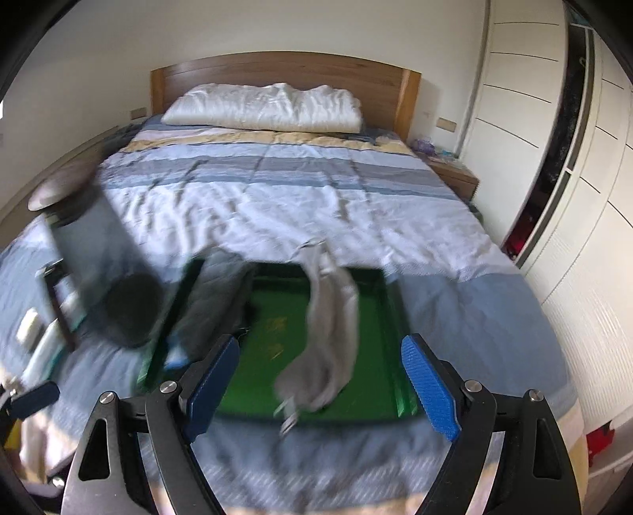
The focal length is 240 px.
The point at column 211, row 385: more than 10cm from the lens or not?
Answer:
No.
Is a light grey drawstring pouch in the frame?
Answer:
Yes.
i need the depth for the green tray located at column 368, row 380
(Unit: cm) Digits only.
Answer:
26.3
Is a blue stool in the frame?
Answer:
No.
